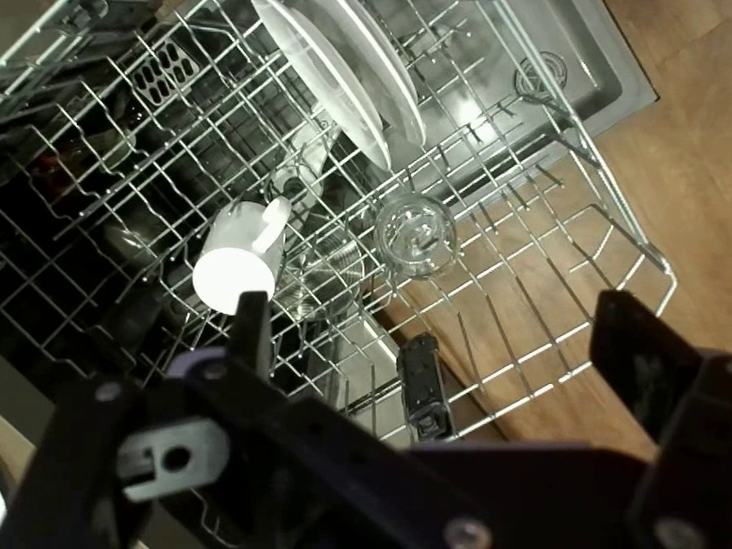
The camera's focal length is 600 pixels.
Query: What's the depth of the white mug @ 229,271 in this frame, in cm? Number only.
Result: 57.9
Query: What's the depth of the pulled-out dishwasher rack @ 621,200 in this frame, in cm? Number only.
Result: 50.8
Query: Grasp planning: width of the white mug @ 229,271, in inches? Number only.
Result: 3.0
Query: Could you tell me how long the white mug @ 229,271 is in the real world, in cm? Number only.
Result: 12.2
